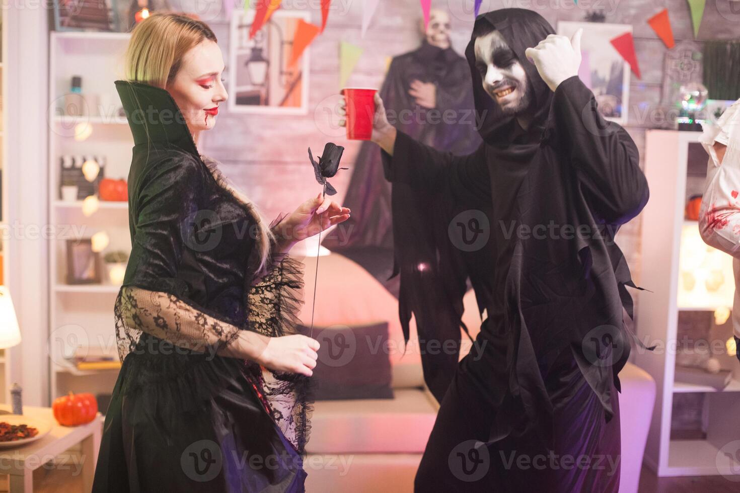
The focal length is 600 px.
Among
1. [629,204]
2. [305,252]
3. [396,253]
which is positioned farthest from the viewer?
[305,252]

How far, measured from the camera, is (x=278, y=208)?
120 inches

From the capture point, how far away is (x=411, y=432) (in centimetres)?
253

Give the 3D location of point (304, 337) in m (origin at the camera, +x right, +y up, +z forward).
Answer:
(-0.15, -0.21, 1.37)

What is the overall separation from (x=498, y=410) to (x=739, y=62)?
2391 mm

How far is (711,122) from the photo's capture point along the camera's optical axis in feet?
6.29

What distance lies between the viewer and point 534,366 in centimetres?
179

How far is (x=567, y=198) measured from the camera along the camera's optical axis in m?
1.81

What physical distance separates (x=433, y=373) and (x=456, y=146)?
124 cm

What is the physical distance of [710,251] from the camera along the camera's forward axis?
9.68ft

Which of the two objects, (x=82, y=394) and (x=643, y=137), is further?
(x=643, y=137)

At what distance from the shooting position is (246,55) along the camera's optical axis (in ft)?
9.55

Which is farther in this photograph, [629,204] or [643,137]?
[643,137]

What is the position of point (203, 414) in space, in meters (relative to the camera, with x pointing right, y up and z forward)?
(-0.37, -0.38, 1.34)

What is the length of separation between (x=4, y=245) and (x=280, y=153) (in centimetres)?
136

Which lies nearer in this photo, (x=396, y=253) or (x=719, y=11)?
(x=396, y=253)

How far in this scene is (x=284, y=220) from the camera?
5.25 ft

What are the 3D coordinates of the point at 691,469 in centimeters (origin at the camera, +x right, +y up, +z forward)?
(154, -107, 286)

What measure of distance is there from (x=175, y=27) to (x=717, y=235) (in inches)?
62.6

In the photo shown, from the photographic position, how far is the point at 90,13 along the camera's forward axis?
2.87 metres

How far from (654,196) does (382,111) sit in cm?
165

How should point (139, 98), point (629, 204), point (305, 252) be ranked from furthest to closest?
point (305, 252) > point (629, 204) > point (139, 98)

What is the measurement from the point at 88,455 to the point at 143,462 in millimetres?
1359
